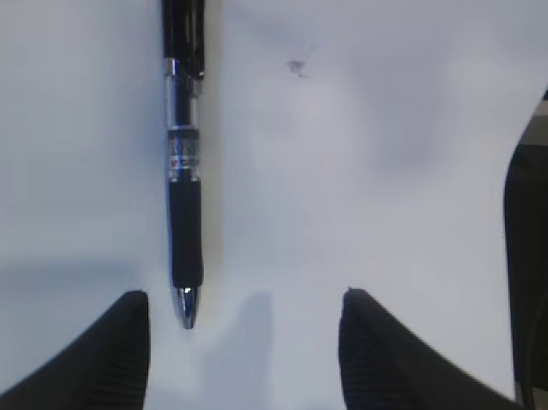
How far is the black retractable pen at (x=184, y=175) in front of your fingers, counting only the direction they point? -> 54 mm.
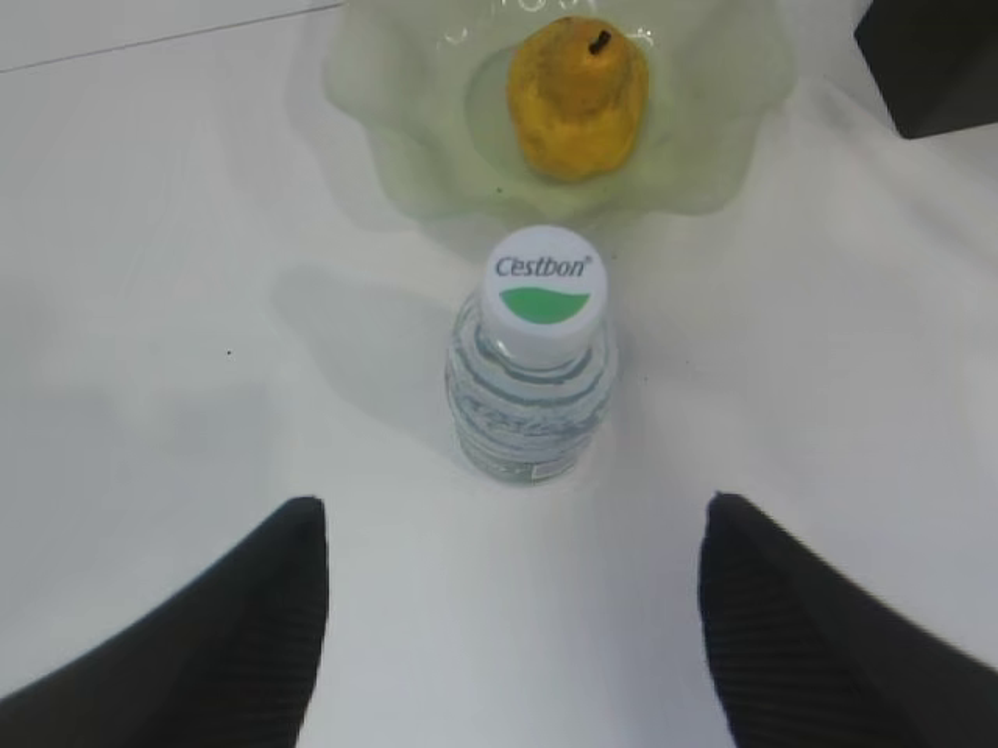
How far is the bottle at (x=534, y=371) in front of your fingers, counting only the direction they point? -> 86 mm.
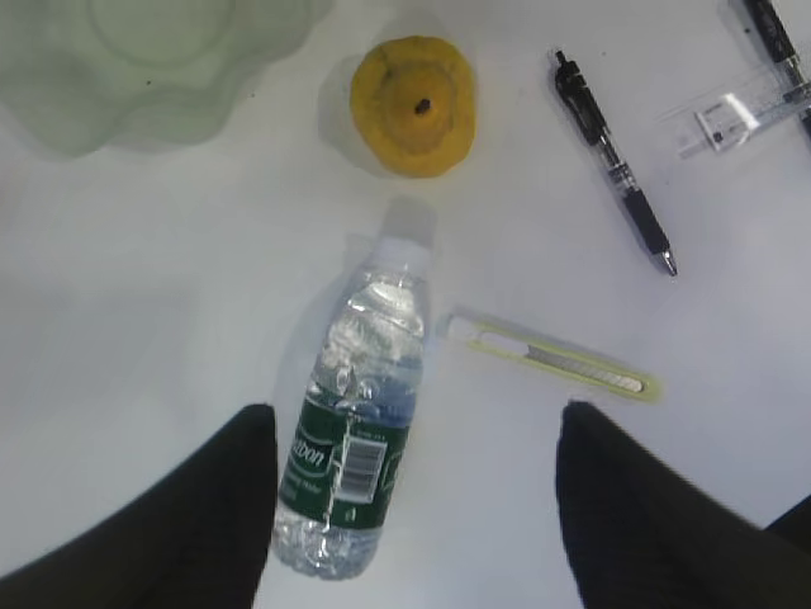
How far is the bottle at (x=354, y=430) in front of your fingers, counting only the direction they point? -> 170 mm.
